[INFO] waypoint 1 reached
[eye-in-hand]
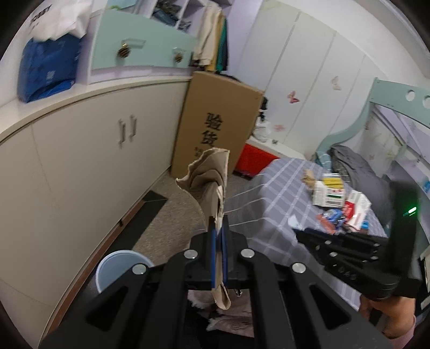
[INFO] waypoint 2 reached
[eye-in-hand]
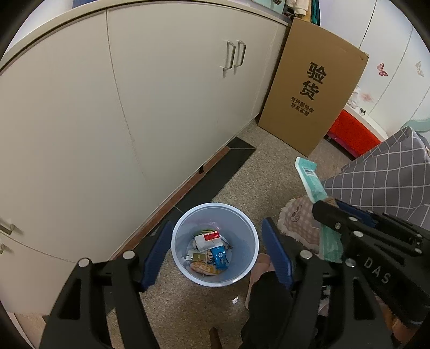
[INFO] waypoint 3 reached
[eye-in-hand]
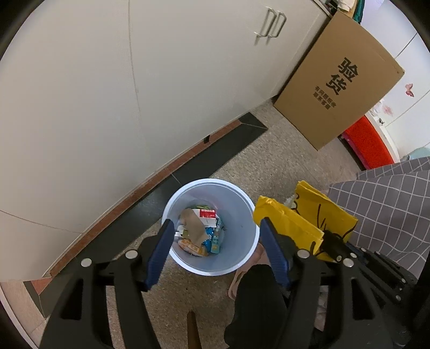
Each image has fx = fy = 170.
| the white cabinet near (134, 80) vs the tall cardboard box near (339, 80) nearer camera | the white cabinet |
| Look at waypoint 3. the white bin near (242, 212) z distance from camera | 47.4 centimetres |
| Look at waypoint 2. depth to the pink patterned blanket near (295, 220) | 49.0 centimetres |
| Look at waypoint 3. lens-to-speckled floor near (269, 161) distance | 81.6 centimetres |
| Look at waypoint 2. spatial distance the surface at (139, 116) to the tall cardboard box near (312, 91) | 88.8 centimetres |
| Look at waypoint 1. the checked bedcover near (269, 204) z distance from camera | 27.4 centimetres |
